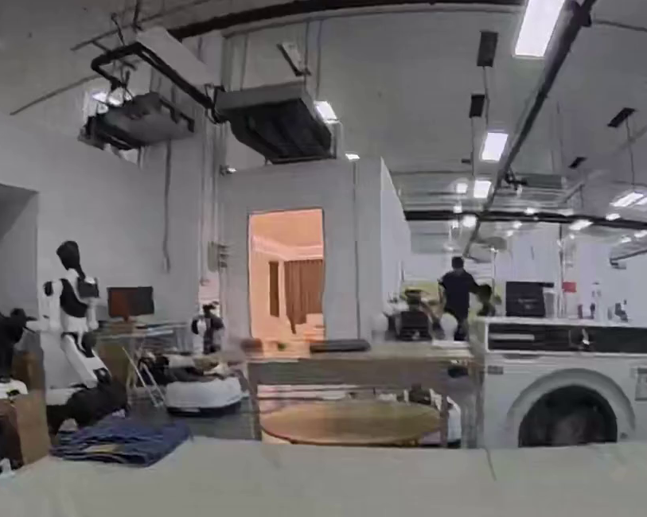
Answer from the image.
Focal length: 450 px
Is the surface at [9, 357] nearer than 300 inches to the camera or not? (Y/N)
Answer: Y
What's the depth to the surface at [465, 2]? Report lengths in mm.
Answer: 3693 millimeters from the camera.
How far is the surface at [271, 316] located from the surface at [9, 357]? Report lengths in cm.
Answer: Roughly 417.4 centimeters.
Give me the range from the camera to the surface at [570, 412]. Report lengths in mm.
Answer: Somewhere near 1239 millimeters.
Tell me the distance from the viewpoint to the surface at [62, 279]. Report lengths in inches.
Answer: 131.8 inches, roughly.
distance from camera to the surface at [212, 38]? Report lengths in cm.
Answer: I'd estimate 620.2 centimeters.
